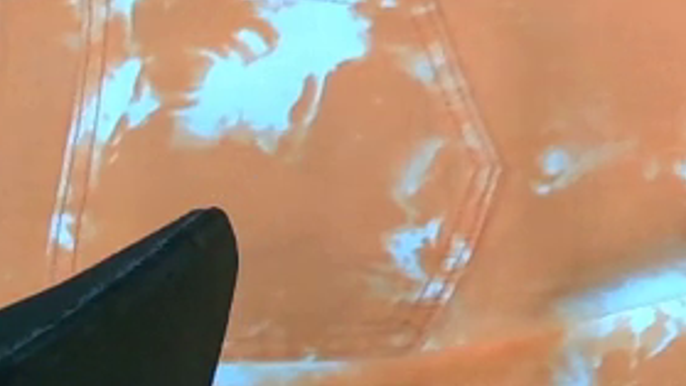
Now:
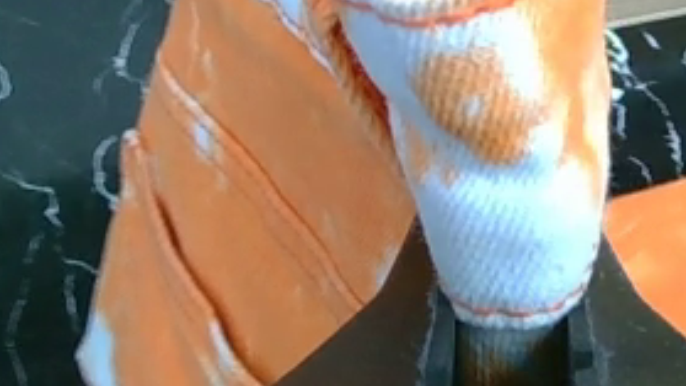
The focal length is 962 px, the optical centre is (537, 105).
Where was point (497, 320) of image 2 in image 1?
moved
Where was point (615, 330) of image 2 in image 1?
on the gripper
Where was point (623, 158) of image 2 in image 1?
out of view
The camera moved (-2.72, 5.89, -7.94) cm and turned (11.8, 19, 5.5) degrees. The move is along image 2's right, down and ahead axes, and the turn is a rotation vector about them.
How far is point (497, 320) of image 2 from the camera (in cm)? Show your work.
In image 1: it moved, so can't triangulate
Estimated depth ≈ 10.2 cm
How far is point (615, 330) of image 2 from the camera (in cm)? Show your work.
In image 1: it moves with the camera, so can't triangulate
Estimated depth ≈ 9.7 cm
